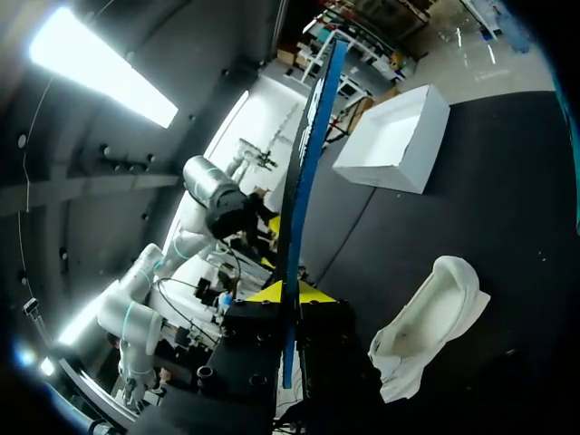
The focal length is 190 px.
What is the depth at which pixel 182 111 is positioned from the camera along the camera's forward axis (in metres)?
3.223

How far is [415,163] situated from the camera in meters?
0.344

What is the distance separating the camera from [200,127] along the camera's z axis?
4.047 metres

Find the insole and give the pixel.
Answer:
(304, 173)

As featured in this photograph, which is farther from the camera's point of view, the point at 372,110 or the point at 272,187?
the point at 272,187

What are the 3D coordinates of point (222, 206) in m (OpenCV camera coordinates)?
(-0.142, -0.015, 0.377)

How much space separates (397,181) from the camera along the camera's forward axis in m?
0.402

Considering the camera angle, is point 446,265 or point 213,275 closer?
point 446,265

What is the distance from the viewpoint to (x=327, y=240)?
0.678 meters

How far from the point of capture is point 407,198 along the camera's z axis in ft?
1.328

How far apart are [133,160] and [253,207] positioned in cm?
340.5

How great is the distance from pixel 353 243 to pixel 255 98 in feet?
16.738

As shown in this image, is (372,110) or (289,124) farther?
(289,124)

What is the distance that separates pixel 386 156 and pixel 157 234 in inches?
201.07

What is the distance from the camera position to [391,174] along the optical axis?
1.289 feet

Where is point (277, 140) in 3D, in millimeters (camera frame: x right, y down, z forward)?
(-310, -1616, 4055)

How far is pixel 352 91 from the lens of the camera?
162.73 inches

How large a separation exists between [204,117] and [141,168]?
218.5 centimetres

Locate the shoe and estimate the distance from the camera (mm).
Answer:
(430,321), 178 mm
